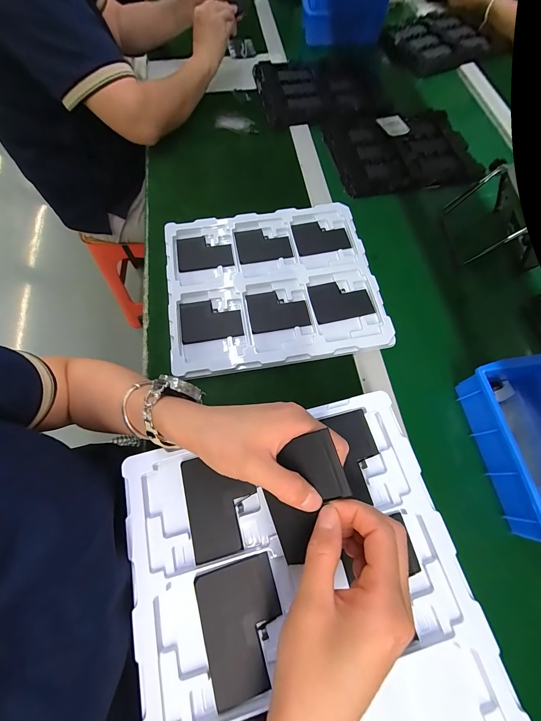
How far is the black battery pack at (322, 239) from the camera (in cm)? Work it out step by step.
Endpoints: (294, 241), (346, 232)
Physical size ≈ 9.1 cm
Size in the image = √((346 − 294)² + (241 − 232)²) = 53 px
Focal length ≈ 290 px
Depth = focal length × physical size / size in the image = 290 × 9.1 / 53 = 49.8 cm
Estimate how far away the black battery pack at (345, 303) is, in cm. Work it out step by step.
Endpoints: (312, 306), (368, 295)
Physical size ≈ 9.0 cm
Size in the image = √((368 − 312)² + (306 − 295)²) = 57 px
Depth = focal length × physical size / size in the image = 290 × 9.0 / 57 = 45.8 cm
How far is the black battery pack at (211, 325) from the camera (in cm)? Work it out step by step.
Endpoints: (180, 324), (241, 317)
Physical size ≈ 9.3 cm
Size in the image = √((241 − 180)² + (324 − 317)²) = 61 px
Depth = focal length × physical size / size in the image = 290 × 9.3 / 61 = 44.2 cm
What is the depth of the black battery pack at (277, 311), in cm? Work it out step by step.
Endpoints: (248, 315), (306, 306)
Physical size ≈ 9.0 cm
Size in the image = √((306 − 248)² + (315 − 306)²) = 59 px
Depth = focal length × physical size / size in the image = 290 × 9.0 / 59 = 44.2 cm
